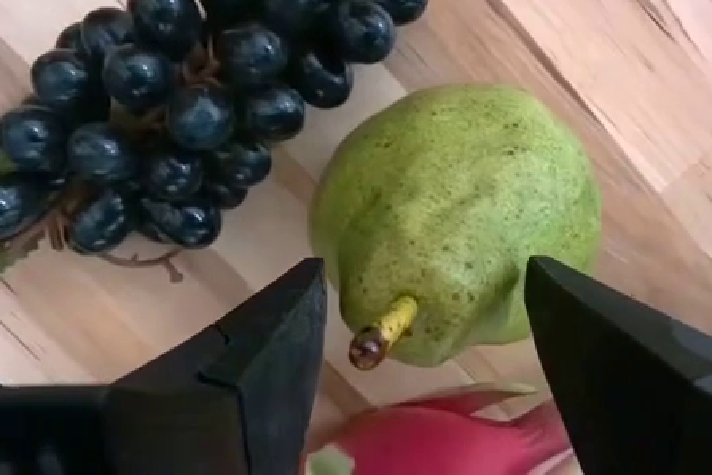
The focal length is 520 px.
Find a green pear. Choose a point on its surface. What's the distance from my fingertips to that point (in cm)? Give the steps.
Where the fingertips would meet: pixel (436, 275), depth ~ 10.9 cm
Green pear: pixel (456, 212), depth ~ 10.7 cm
Ahead = object depth - fingertip depth = 10.7 - 10.9 = -0.2 cm
Right of the fingertips ~ 0.4 cm
Down from the fingertips ~ -1.3 cm
Distance = sqrt(ahead**2 + right**2 + down**2) = sqrt((-0.2)**2 + 0.4**2 + (-1.3)**2) = 1.4 cm
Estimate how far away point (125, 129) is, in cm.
13.9
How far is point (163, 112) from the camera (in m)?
0.14
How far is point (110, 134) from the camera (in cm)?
13.7
